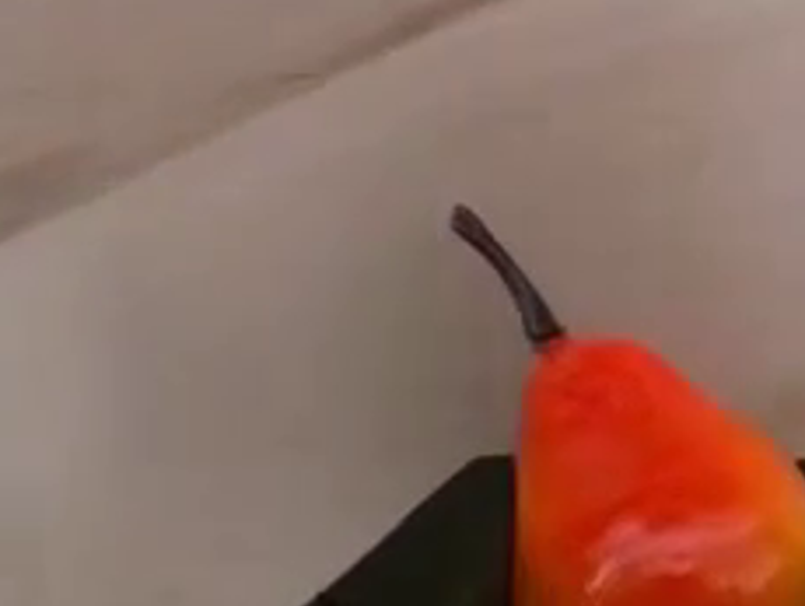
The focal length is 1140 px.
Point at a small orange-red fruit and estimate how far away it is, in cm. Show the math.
Pixel: (652, 541)
Opposite edges: (517, 490), (784, 453)
Span in pixels = sqrt((784 - 517)^2 + (490 - 453)^2) = 270 px
Real span: about 2.2 cm
Distance from the camera = focal length * real span / span in pixels = 1140 * 2.2 / 270 = 9.3 cm
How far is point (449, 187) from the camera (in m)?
0.12
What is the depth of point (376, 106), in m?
0.11
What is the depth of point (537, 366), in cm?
11.0
